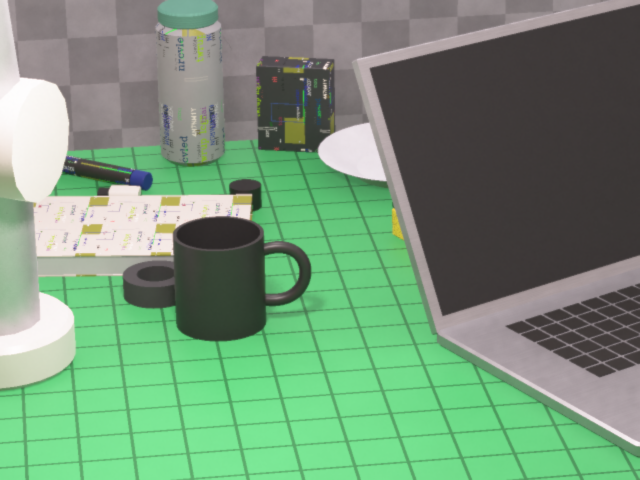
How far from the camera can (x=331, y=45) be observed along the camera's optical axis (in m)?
2.57

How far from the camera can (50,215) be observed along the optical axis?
6.706ft

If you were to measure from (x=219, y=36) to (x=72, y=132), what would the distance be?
440mm

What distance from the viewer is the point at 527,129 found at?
1904mm

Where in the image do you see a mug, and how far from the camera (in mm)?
[227,277], 1826 mm

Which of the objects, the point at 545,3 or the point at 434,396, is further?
the point at 545,3

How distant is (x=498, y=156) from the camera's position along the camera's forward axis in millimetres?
1885

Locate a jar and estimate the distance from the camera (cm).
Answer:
(190, 82), 216.3 cm

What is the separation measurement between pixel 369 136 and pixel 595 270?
38.2 centimetres

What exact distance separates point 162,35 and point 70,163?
5.73 inches

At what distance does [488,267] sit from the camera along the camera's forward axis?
1863 mm

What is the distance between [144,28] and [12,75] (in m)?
0.83

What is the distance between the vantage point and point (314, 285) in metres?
1.94

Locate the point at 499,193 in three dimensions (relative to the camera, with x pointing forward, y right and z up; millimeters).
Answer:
(1880, 143, 37)

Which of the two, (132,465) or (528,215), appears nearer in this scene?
(132,465)

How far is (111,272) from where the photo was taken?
196.8 cm

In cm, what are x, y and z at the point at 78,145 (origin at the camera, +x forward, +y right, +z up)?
(257.1, -26.3, 10.3)

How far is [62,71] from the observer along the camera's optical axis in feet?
8.32

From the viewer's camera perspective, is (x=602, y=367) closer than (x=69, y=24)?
Yes
